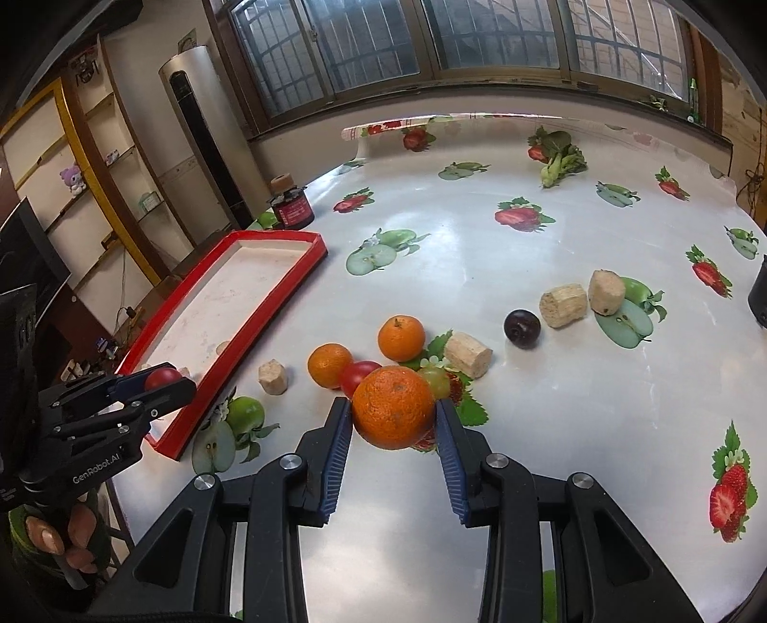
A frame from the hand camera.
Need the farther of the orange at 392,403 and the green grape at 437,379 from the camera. Measured from the camera, the farther of the orange at 392,403 and the green grape at 437,379 is the green grape.
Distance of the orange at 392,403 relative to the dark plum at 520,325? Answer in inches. A string stretched from the dark plum at 520,325 to the orange at 392,403 would measure 5.0 in.
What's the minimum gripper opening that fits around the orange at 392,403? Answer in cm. The orange at 392,403 is approximately 3.2 cm in width.
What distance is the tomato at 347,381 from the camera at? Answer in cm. From the viewpoint of this photo, the tomato at 347,381 is 19.6 cm away.
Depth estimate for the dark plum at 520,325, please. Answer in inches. Measured from the camera, the dark plum at 520,325 is 7.6 in away.
